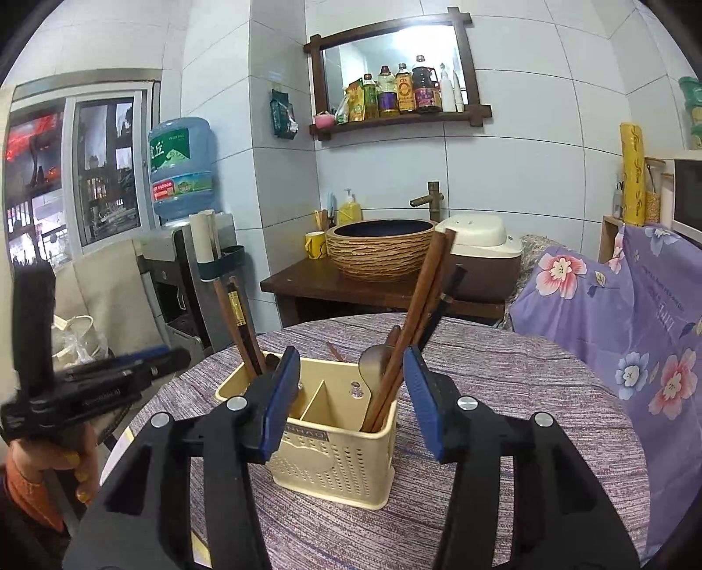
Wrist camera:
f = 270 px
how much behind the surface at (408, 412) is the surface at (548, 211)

Approximately 0.486 meters.

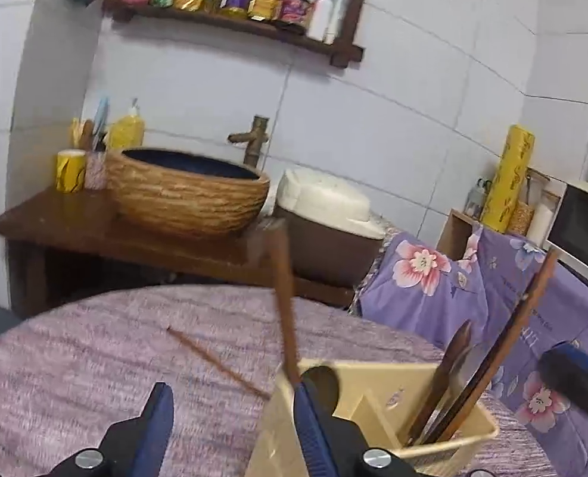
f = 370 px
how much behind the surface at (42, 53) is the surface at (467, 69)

Approximately 0.495 meters.

